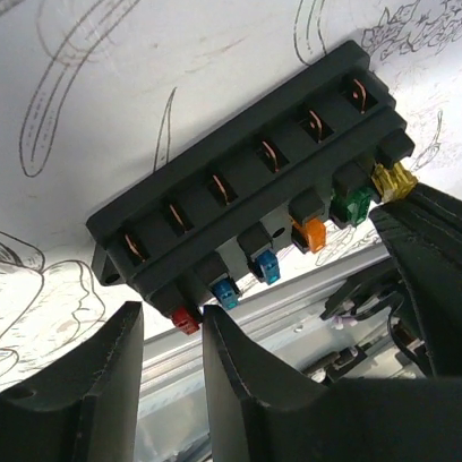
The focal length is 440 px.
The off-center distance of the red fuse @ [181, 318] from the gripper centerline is 0.8 centimetres to the right.
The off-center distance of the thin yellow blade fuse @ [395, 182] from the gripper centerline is 7.2 centimetres to the right.
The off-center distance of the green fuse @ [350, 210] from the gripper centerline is 6.0 centimetres to the right.
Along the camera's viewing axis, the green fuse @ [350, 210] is 13.5 centimetres out.
